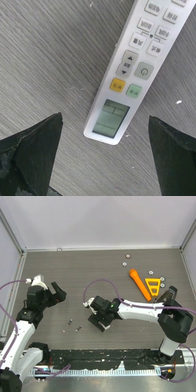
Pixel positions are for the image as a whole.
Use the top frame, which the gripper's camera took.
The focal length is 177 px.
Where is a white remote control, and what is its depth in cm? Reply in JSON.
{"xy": [138, 61], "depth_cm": 12.8}
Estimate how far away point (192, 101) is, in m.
0.168
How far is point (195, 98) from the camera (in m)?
0.166
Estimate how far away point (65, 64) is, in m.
0.151
